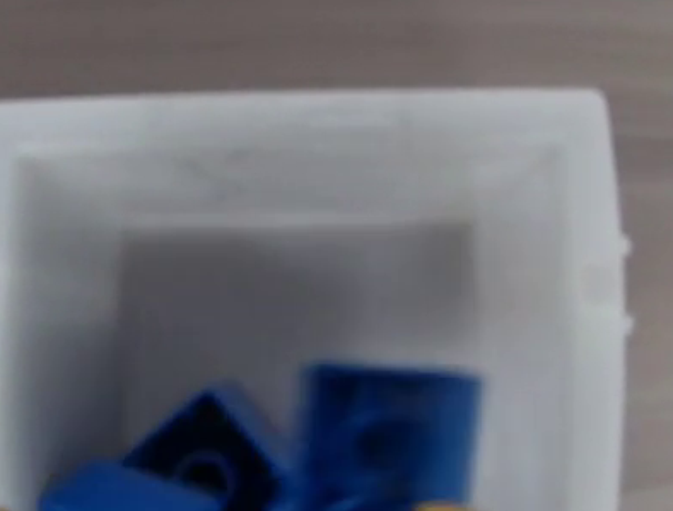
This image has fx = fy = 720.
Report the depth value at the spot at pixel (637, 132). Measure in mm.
Looks like 203mm.

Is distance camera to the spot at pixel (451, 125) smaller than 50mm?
no

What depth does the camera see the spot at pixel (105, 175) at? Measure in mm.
It's 137mm away.

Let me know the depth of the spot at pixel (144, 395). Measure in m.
0.188m or so.

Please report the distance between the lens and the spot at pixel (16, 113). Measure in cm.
12.1cm, roughly.

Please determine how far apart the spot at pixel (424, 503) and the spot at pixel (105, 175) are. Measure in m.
Close to 0.089m.

